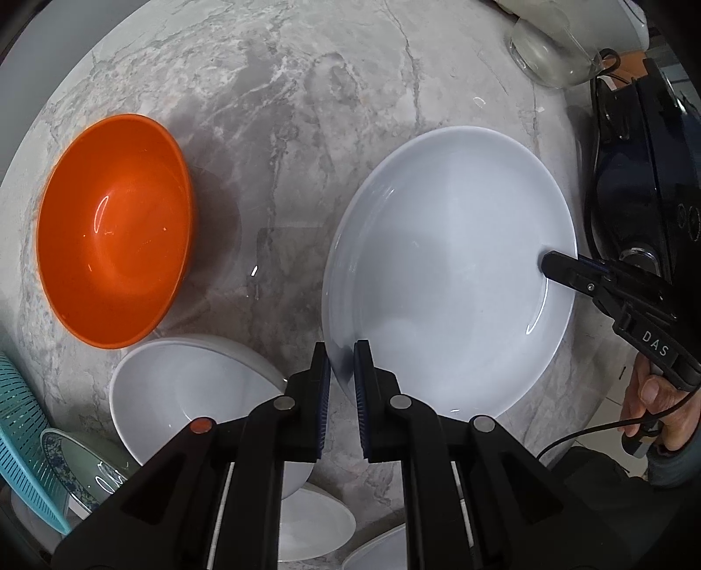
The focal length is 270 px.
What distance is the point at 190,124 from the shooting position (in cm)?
12.0

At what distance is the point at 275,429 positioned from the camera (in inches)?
2.55

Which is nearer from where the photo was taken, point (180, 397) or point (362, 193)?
point (362, 193)

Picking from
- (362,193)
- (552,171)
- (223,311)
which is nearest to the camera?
(362,193)

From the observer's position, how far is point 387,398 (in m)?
0.08

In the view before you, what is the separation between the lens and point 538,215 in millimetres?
144

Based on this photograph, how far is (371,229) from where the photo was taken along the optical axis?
0.13m

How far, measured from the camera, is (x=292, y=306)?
0.14 meters

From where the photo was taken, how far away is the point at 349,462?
0.535ft

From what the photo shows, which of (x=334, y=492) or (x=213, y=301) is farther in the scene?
(x=334, y=492)

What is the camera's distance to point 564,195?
0.540 feet

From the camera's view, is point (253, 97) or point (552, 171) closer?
point (253, 97)

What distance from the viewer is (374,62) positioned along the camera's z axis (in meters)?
0.13

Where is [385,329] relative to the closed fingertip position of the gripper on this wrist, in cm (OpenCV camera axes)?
(2.4, -1.0, 0.9)

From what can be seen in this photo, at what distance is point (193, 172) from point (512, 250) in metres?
0.20

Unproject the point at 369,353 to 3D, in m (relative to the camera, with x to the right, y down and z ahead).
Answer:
(0.012, 0.029, 0.108)

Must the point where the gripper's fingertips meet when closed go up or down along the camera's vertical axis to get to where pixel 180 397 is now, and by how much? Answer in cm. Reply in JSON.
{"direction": "down", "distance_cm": 3.7}

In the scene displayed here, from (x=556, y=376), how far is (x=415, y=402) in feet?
0.73

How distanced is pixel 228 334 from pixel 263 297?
2.9cm

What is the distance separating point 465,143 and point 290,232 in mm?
106

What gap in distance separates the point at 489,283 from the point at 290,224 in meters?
0.12

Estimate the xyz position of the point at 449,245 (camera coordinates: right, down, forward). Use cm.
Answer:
(6.0, -2.1, 14.2)

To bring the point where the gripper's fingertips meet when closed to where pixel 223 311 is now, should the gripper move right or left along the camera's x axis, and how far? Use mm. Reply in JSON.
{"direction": "left", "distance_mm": 63}

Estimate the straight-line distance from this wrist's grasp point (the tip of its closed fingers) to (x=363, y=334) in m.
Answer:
0.01

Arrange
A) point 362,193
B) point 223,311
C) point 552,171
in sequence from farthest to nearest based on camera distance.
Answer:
1. point 552,171
2. point 223,311
3. point 362,193

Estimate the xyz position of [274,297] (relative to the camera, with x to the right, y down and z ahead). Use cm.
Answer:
(-3.5, 0.8, 14.1)

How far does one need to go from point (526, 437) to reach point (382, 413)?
0.24 m
